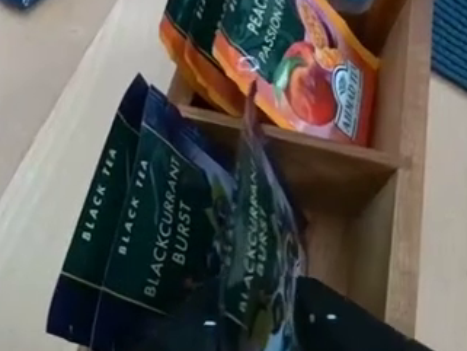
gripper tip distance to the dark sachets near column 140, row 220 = 0.032 meters
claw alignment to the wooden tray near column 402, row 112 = right by 0.049 meters; up by 0.037 meters
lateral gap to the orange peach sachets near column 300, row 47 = right by 0.019 meters
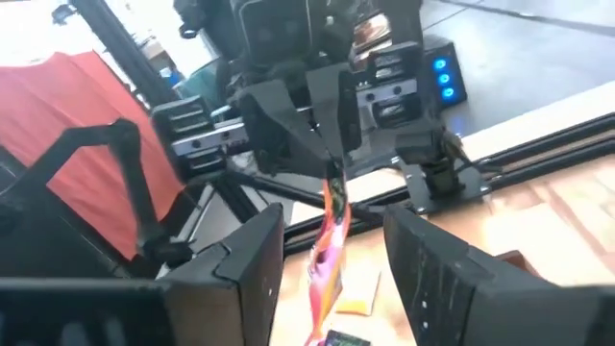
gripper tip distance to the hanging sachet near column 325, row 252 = 0.042 meters
